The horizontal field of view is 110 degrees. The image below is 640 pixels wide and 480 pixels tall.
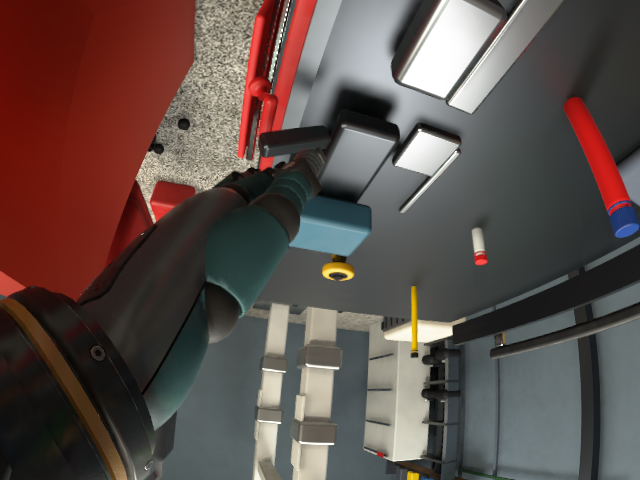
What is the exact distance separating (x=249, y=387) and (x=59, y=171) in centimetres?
474.8

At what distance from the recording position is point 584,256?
0.49 m

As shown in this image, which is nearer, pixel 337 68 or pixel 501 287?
pixel 337 68

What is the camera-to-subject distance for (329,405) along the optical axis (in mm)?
2339

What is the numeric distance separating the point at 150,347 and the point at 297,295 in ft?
2.43

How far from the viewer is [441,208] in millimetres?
408

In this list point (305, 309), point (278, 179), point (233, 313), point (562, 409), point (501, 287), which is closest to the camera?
point (233, 313)

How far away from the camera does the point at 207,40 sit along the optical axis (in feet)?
3.34

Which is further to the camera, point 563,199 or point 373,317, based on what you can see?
point 373,317

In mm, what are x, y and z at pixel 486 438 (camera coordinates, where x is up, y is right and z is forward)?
(-2138, 1793, 2836)

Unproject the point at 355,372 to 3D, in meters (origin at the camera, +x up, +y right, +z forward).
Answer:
(-2.134, 0.572, 5.062)

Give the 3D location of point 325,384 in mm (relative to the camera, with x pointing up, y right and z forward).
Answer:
(-1112, 42, 2403)

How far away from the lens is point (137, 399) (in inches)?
2.38

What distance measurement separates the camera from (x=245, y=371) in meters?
4.64

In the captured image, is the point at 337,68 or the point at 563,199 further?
the point at 563,199

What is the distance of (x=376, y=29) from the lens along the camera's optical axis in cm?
20.4

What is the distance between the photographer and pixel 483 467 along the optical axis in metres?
2.70

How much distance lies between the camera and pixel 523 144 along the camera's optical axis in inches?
11.22

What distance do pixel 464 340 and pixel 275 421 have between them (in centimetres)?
311.5

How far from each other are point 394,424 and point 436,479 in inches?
34.98

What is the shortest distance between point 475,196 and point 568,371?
2871 mm

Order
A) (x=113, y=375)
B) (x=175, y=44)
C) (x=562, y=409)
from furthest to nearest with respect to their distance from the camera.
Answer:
(x=562, y=409), (x=175, y=44), (x=113, y=375)

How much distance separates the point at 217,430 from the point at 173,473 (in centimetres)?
100.1
